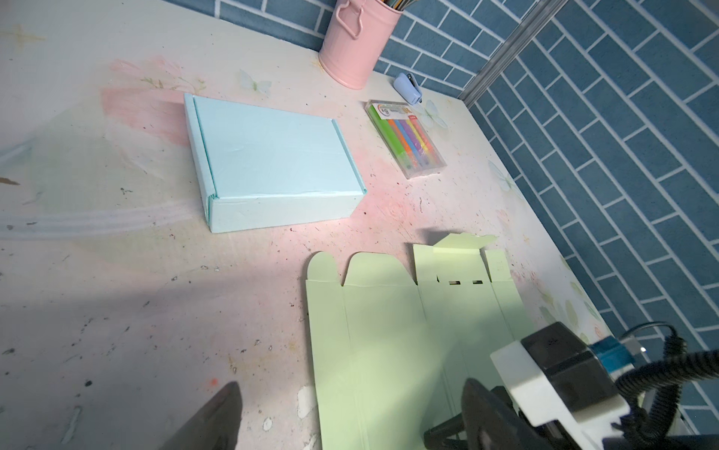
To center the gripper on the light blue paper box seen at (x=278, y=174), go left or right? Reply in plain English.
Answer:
That's left.
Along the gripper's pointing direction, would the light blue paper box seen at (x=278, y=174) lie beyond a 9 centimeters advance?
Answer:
yes
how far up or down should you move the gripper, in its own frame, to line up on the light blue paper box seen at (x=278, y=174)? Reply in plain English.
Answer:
It's 3.9 centimeters up.
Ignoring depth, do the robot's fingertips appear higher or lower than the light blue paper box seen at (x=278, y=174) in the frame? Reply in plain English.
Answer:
In the frame, the robot's fingertips appear lower than the light blue paper box seen at (x=278, y=174).
